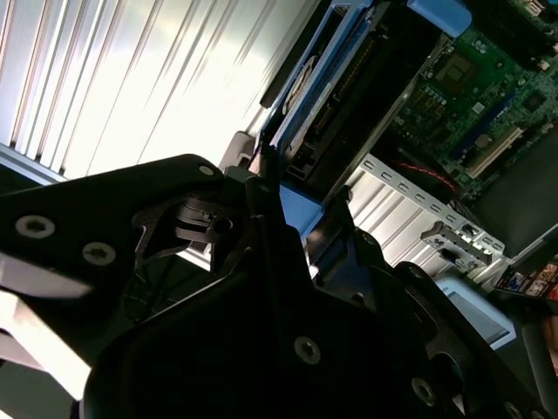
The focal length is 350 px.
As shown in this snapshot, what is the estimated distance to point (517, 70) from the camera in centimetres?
42.9

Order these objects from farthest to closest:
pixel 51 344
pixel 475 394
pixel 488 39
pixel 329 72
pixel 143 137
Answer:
pixel 143 137
pixel 488 39
pixel 329 72
pixel 475 394
pixel 51 344

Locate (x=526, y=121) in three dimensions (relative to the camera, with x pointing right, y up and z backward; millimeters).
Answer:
(334, 115, -459)

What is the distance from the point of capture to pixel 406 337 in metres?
0.082

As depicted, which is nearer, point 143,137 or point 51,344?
point 51,344

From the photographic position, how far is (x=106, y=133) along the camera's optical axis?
517 millimetres

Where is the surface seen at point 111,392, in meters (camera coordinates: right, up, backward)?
(-0.025, -0.028, -0.052)

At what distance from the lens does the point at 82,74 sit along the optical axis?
475mm

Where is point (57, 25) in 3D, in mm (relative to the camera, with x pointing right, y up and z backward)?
(-287, 237, -445)

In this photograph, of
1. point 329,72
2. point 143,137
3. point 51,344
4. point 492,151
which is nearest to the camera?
point 51,344

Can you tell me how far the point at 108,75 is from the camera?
474 millimetres

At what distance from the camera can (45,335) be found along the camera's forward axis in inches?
2.45

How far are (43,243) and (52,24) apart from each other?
20.32 inches

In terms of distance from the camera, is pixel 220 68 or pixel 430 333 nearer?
pixel 430 333

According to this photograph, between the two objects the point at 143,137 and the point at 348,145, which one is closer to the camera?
the point at 348,145

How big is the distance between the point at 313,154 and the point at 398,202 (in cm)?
45.0

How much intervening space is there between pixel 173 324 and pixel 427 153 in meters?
0.496

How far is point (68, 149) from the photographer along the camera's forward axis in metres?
0.534

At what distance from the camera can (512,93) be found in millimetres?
438

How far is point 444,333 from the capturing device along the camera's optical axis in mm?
103

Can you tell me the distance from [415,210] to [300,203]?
1.534 feet

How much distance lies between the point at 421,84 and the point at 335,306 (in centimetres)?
43.8

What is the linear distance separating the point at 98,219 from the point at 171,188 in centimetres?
2.3
